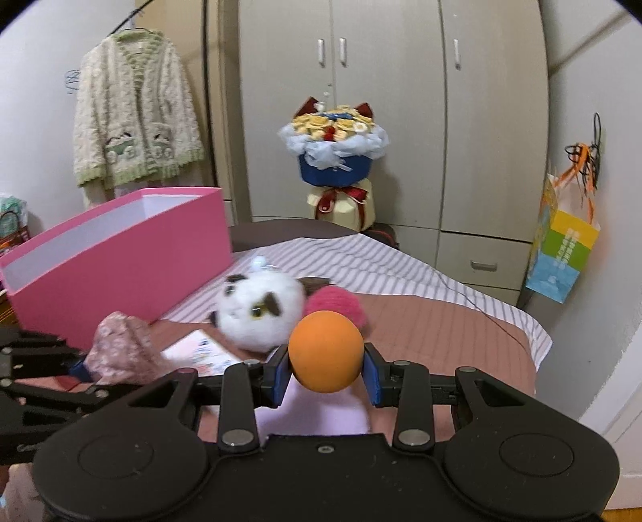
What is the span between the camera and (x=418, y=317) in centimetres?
29.4

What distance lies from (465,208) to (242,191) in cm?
93.6

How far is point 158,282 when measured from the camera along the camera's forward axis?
0.287 metres

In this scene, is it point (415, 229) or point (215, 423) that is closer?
point (215, 423)

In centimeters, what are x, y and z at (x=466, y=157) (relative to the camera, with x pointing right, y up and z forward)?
(43.5, 39.2, 78.8)

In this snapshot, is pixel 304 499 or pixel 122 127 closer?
pixel 304 499

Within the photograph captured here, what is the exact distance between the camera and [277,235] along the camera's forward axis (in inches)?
19.87

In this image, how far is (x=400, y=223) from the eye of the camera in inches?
38.06

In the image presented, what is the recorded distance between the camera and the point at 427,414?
6.4 centimetres

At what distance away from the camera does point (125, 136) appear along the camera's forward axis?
80.1 centimetres

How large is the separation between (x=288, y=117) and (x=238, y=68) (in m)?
0.461

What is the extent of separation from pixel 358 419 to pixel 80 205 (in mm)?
1753

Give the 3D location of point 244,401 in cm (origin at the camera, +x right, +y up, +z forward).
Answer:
(-2.2, -3.1, 7.4)

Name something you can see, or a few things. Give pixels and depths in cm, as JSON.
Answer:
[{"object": "coloured bag", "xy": [562, 257], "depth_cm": 45.2}, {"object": "bed", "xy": [441, 321], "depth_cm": 28.6}, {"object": "tissue pack", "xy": [201, 353], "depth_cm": 22.1}, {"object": "orange ball", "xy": [326, 350], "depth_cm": 12.3}, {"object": "flower bouquet", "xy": [335, 161], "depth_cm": 67.3}]

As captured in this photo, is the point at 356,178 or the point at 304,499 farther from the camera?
the point at 356,178

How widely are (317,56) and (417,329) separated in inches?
36.28

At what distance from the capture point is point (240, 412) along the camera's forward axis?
6.7 cm

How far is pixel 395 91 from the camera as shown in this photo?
0.756 metres
